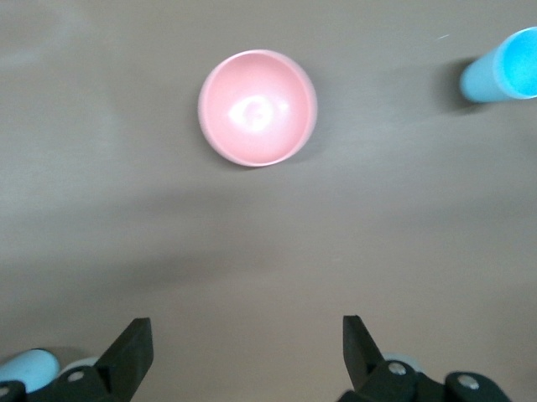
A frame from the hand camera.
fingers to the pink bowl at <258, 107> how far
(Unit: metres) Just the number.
0.319

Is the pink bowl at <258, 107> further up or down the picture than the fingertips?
up

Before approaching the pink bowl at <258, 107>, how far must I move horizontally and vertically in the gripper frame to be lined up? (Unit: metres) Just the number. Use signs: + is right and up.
(-0.002, 0.152)

